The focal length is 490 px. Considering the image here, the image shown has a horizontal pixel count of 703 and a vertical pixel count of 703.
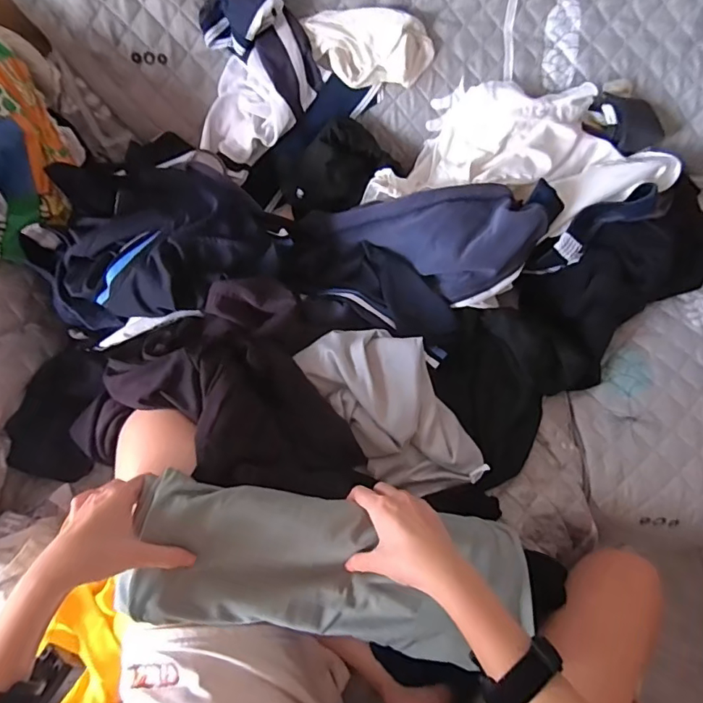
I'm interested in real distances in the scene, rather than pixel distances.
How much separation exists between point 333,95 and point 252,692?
2.478 ft

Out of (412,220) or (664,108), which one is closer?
(412,220)

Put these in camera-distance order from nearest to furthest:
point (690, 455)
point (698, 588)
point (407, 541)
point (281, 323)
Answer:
point (407, 541), point (281, 323), point (690, 455), point (698, 588)

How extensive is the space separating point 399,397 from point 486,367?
14.1cm

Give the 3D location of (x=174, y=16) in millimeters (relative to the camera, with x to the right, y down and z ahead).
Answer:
(-256, -483, 712)

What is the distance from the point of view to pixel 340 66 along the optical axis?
731mm

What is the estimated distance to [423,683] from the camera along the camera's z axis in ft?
1.602

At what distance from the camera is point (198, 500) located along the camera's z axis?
16.93 inches

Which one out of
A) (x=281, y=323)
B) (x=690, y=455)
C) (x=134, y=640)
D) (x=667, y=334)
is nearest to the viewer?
(x=134, y=640)

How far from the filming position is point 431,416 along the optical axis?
60.0 centimetres

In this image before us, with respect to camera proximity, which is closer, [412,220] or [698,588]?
[412,220]

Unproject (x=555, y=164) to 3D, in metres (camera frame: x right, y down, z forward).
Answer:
(0.293, -0.268, 0.706)

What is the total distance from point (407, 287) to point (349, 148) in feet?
0.794

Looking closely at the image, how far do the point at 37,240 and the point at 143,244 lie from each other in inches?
6.43

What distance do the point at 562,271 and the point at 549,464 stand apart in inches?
10.86

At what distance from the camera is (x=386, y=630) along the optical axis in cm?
46.6

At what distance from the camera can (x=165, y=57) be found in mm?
741

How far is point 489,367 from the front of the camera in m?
0.657

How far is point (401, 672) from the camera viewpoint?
49.1 cm

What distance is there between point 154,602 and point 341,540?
16.7 centimetres

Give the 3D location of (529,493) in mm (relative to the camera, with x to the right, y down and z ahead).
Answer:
(226, 180, 626)

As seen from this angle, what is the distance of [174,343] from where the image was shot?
22.26 inches
